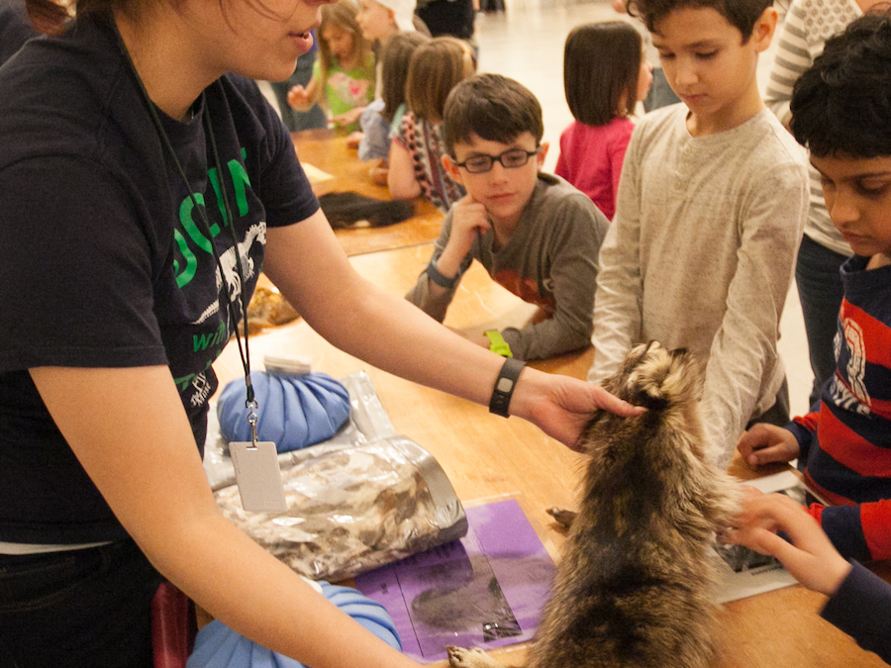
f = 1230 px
### Please tell me the depth of the clear plastic bag of fur @ <352, 508> as seen from the camera. Measure in millimetres. Number only.
1215

### Depth to the black lanyard @ <230, 225>, please. Measure in millimetres. Number only.
1019

### I need to know: is the spot at <89, 546> over 2100 mm from the camera? Reply YES or NO.
NO.

